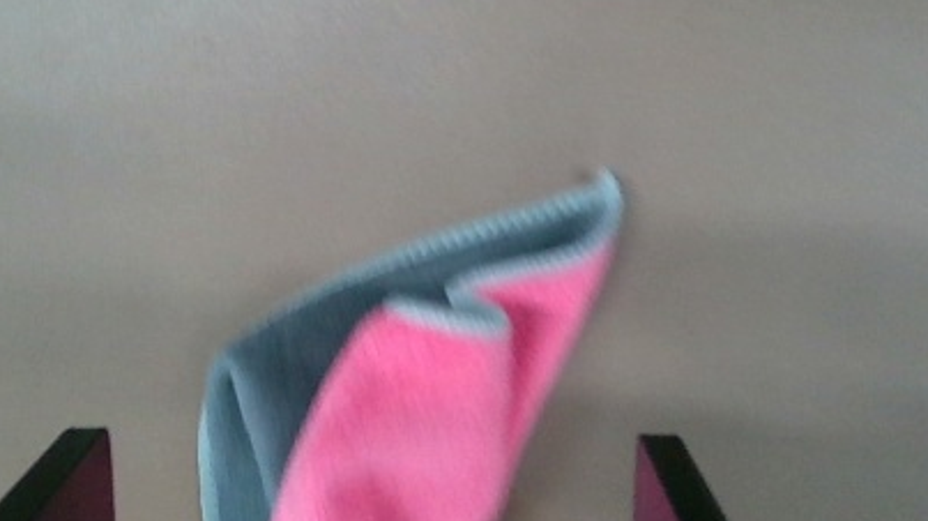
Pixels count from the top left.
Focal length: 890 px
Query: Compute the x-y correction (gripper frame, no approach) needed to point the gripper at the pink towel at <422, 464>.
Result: You'd move 0.6 cm to the right and 5.5 cm down.
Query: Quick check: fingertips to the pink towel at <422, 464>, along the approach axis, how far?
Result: 10.3 cm from the fingertips.
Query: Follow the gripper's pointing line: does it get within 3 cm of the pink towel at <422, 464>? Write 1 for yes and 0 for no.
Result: 0
